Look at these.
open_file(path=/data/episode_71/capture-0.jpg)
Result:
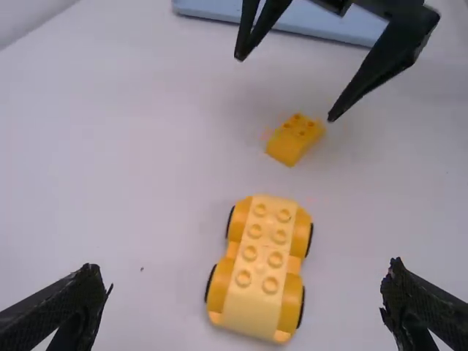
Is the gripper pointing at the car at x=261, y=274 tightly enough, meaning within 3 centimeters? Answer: nope
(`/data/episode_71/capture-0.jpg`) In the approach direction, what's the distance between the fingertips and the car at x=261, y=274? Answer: around 5.7 centimeters
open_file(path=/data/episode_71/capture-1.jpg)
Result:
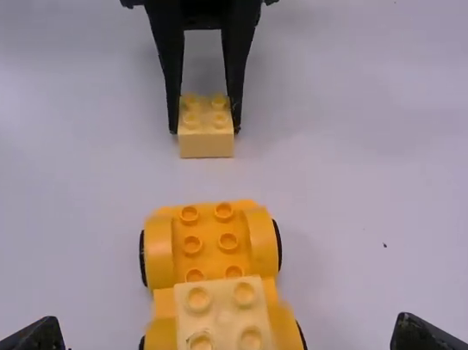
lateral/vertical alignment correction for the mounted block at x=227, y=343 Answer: left: 0.0 centimeters, down: 1.2 centimeters
